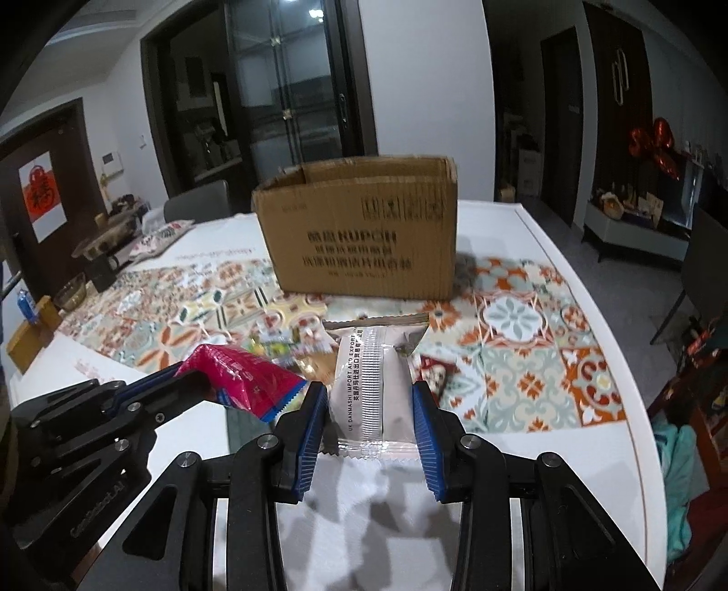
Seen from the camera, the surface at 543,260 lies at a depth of 38.6 centimeters.
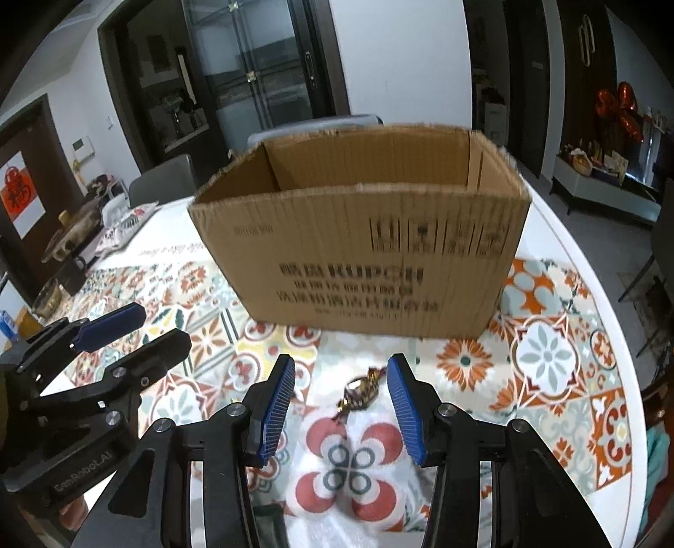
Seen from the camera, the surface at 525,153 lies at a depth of 201.7 centimeters.
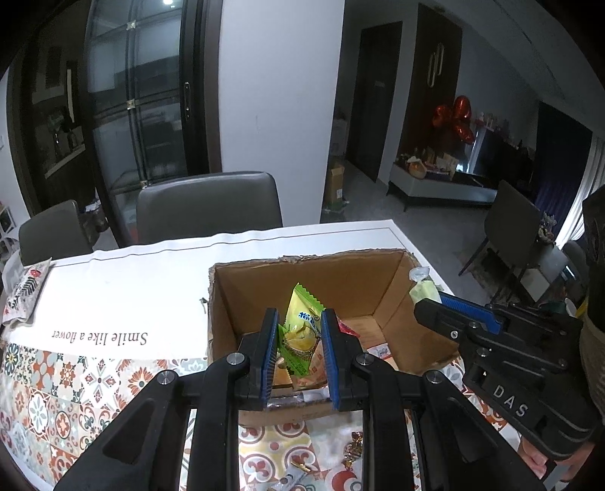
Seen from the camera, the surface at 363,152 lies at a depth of 281.1 centimeters.
